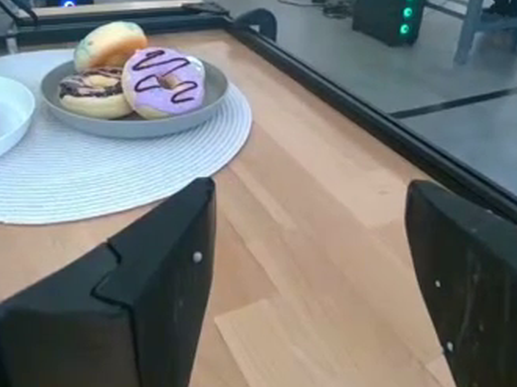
Input: Sideways move to line up with the gray plate seen at (133, 129), please. Give it in millimetres. A rough figure will do.
Output: 131mm left
Input: In the direction the gripper is pointing, how far off is the gray plate seen at (133, 129) in millimetres? A rough figure will do.
Output: 346mm
